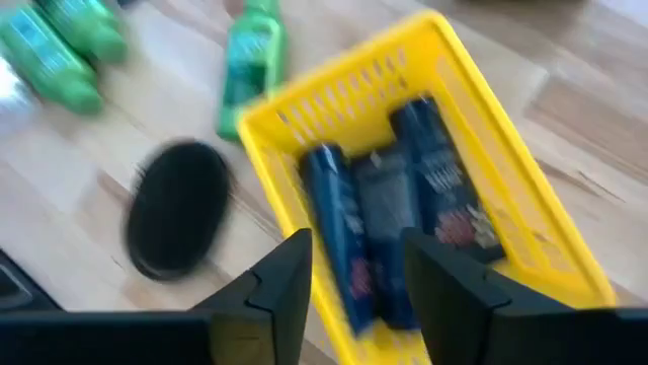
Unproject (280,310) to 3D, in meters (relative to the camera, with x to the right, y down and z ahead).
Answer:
(-0.010, 0.025, 0.064)

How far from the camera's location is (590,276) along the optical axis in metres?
0.128

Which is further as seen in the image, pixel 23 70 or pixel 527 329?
pixel 23 70

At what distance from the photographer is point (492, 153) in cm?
16.0

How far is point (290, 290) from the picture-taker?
0.071 m

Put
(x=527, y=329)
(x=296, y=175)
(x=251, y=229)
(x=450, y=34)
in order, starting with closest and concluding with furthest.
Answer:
1. (x=527, y=329)
2. (x=450, y=34)
3. (x=296, y=175)
4. (x=251, y=229)

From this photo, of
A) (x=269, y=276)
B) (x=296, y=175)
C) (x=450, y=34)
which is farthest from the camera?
(x=296, y=175)

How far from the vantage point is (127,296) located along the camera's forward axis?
0.736 feet

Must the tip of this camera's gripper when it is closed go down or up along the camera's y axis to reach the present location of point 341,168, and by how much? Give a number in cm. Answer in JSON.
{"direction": "up", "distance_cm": 2.6}

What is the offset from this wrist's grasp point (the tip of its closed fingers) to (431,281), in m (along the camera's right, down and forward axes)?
(0.015, 0.006, -0.028)

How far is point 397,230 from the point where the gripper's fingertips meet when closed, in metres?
0.068

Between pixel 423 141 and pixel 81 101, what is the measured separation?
234 mm

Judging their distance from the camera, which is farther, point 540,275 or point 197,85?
point 197,85

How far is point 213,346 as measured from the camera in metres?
0.036

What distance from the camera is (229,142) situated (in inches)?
8.95

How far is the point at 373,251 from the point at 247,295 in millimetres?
121

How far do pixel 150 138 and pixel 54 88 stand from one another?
7.2 cm

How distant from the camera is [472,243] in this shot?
0.565 feet

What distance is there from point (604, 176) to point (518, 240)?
0.242ft

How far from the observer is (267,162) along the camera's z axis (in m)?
0.166

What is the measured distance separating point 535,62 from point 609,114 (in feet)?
0.170

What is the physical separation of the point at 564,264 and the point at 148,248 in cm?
23.9

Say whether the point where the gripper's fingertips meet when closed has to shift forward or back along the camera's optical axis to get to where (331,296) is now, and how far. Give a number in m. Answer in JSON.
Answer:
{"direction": "forward", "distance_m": 0.046}

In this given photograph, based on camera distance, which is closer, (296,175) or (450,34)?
(450,34)

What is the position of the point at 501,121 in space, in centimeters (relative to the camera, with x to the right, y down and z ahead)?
(7.5, -2.7, 14.2)

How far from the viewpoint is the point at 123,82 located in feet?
0.808

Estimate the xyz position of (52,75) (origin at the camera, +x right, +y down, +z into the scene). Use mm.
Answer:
(-195, -75, 228)
